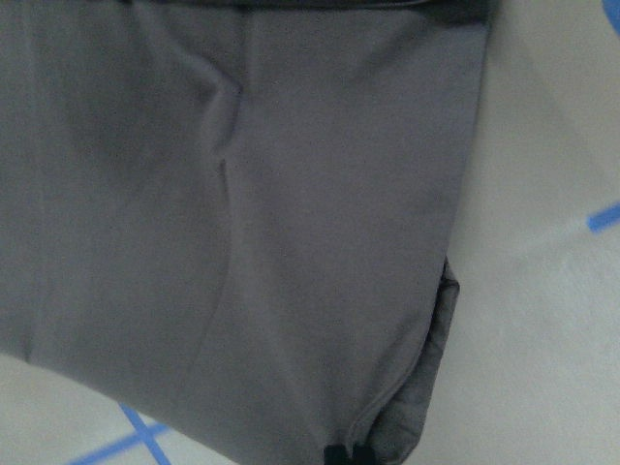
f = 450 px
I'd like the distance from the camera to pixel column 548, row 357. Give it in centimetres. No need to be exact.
27 cm.

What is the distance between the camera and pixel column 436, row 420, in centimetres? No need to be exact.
Looks like 29 cm.

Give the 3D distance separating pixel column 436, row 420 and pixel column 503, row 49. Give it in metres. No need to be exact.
My estimate is 0.23 m.

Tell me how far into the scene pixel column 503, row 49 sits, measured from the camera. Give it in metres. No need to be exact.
Somewhere near 0.24 m.

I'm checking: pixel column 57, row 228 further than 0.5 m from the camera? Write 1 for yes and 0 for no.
0

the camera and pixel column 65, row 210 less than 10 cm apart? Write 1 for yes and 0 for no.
0

